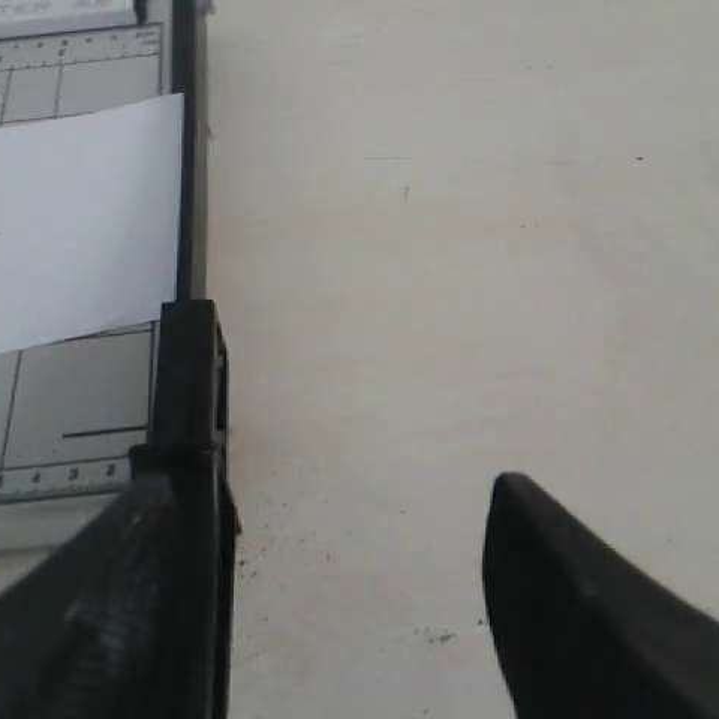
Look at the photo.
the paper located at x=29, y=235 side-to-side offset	left by 0.099 m
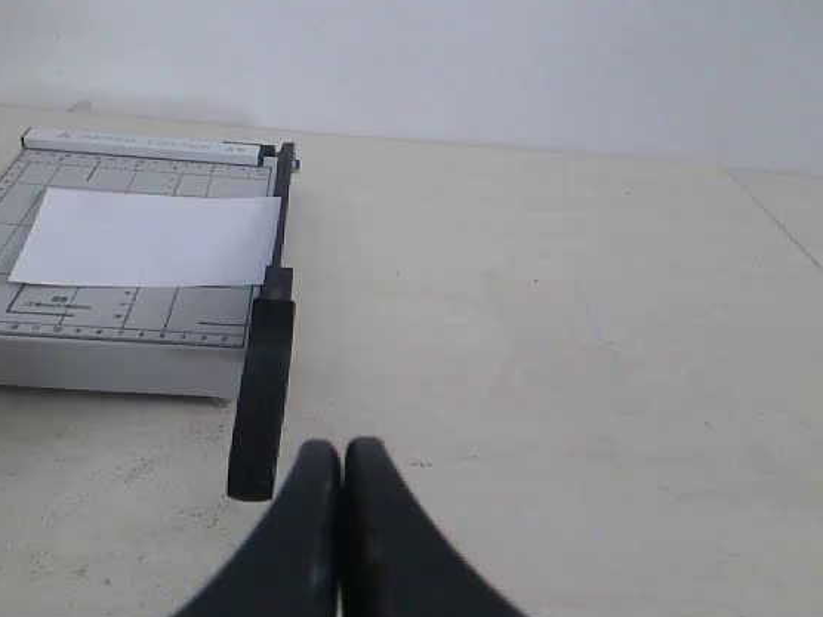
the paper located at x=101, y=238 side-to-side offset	left by 0.137 m
